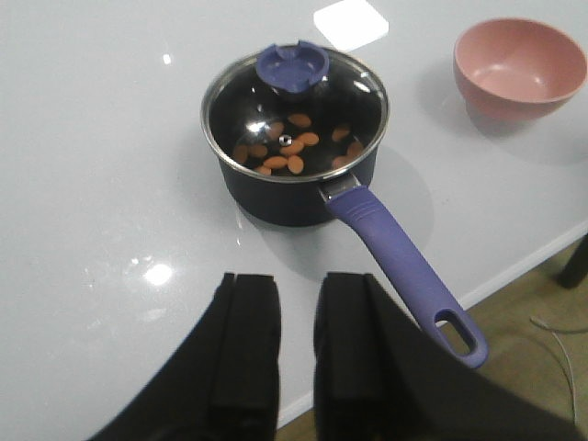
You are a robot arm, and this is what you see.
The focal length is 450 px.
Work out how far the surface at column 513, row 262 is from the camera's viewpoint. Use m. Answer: approximately 0.412 m
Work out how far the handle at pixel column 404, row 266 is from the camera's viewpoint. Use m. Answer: approximately 0.304 m
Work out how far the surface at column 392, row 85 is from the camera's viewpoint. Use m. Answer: approximately 0.548 m
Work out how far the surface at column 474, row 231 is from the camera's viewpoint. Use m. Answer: approximately 0.431 m
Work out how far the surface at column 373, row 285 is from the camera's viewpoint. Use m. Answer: approximately 0.109 m
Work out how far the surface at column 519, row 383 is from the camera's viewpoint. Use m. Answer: approximately 1.052 m
